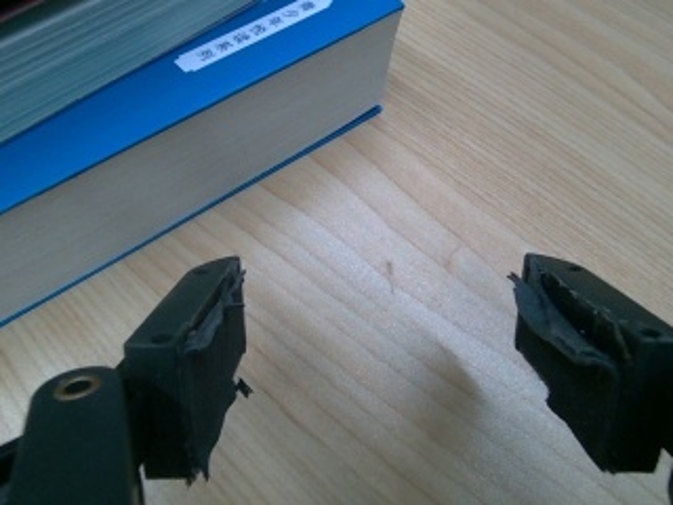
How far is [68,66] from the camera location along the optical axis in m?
0.10

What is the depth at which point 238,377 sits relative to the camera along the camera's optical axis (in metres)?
0.11

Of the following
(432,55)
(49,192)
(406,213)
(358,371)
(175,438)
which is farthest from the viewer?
(432,55)

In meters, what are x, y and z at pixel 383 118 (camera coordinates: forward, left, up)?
(0.155, -0.016, 0.045)

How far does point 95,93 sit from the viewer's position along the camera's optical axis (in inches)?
4.13

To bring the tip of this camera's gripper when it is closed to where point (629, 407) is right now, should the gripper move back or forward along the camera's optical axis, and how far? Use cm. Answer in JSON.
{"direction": "back", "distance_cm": 4.7}

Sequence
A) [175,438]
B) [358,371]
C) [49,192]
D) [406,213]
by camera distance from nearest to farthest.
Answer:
[175,438], [49,192], [358,371], [406,213]

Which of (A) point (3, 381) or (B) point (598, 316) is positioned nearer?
(B) point (598, 316)

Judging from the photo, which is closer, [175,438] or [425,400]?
[175,438]

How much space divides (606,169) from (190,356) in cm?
14.9

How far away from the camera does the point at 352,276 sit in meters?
0.13

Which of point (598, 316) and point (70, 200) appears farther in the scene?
point (70, 200)

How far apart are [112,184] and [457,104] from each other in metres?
0.12

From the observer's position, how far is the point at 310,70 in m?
0.12

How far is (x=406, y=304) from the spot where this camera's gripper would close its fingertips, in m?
0.02

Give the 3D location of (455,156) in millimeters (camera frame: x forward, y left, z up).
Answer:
(150, -39, 31)

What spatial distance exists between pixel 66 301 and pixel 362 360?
77 mm

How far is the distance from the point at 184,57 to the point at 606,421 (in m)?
0.12

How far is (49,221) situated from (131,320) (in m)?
0.03

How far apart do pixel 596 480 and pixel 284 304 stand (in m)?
0.09

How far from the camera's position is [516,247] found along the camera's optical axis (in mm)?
136

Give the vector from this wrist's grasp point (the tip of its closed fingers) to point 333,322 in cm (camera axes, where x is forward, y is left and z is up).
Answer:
(0.8, 1.1, -1.2)

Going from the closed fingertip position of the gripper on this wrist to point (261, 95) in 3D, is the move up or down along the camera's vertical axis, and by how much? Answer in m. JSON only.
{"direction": "up", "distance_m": 0.046}

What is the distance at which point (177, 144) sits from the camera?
10.7 centimetres

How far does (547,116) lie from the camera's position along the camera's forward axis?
0.530 feet

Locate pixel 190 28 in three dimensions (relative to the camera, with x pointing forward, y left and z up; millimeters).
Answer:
(114, 36, 56)

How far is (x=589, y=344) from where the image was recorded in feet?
0.24
